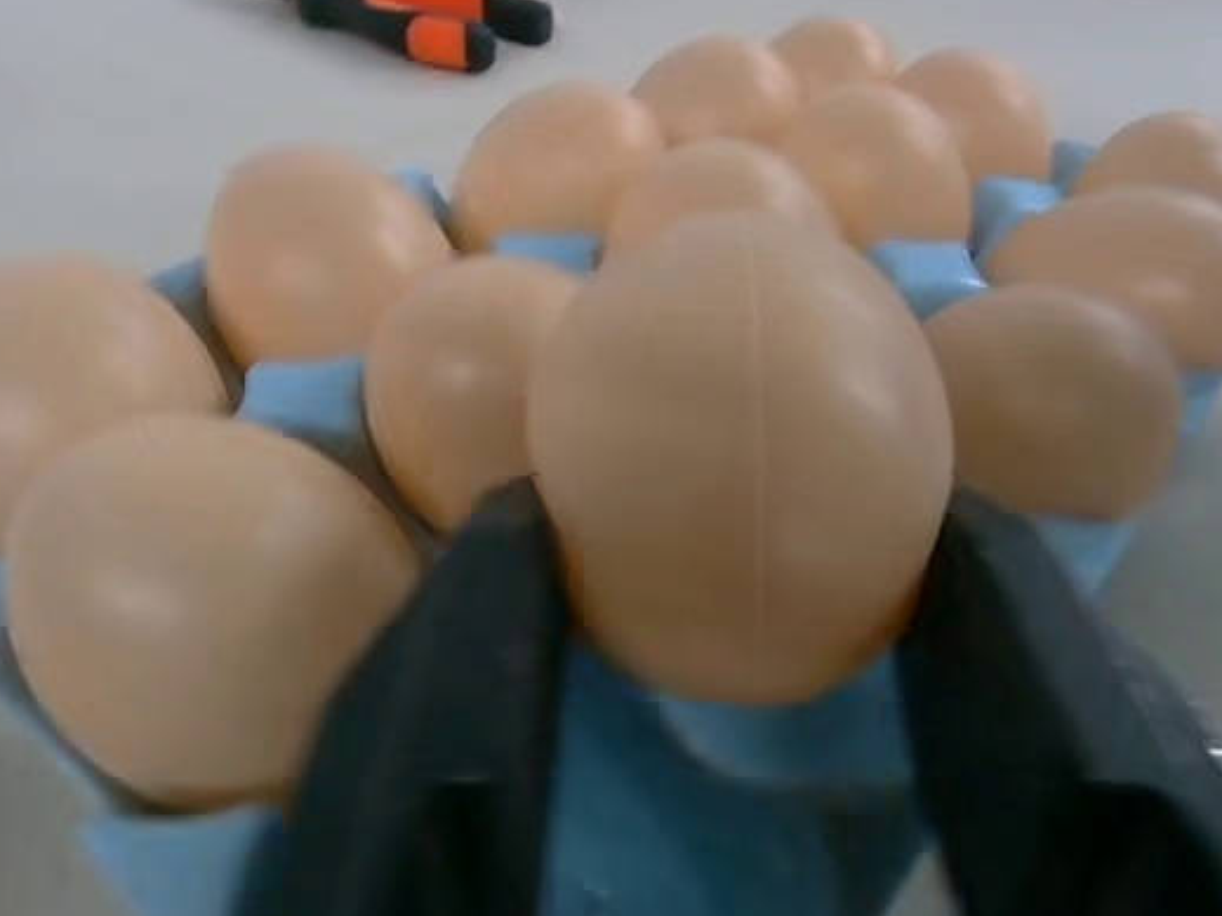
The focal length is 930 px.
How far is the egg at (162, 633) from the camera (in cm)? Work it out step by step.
Real size ≈ 3.9 cm
Endpoints: (88, 756), (283, 436)
Size in pixels = sqrt((283 - 88)^2 + (756 - 436)^2) = 375 px
Depth = focal length * real size / size in pixels = 930 * 3.9 / 375 = 9.7 cm
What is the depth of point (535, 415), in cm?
8.4
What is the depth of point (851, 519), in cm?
7.5
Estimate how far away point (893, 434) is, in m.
0.08
